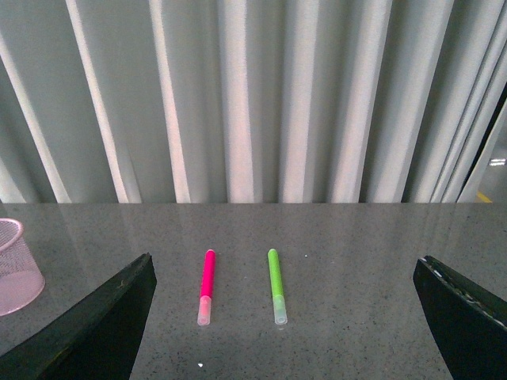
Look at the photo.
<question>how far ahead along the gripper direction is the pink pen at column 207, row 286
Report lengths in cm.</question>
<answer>Around 24.0 cm</answer>
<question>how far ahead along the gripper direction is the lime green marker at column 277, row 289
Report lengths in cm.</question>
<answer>Around 23.8 cm</answer>
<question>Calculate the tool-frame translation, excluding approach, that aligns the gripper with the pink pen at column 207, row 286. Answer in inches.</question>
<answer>Left: 2.9 in; down: 10.4 in</answer>
